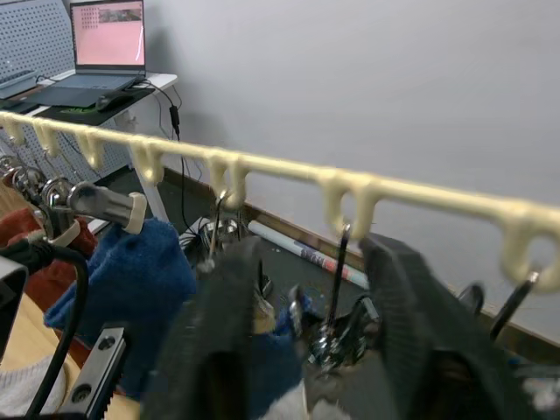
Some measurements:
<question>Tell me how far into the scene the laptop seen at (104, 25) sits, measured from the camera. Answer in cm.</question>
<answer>It's 110.5cm away.</answer>
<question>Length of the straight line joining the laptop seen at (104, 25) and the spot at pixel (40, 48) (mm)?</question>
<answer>Estimated: 360mm.</answer>
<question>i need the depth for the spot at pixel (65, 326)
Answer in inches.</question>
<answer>The camera is 6.9in from the spot at pixel (65, 326).</answer>
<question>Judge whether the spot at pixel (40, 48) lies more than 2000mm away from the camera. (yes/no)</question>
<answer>No</answer>
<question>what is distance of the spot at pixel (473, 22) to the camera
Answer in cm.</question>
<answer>The depth is 63.2cm.</answer>
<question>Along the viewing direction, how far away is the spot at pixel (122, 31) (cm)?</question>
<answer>107.8cm from the camera.</answer>
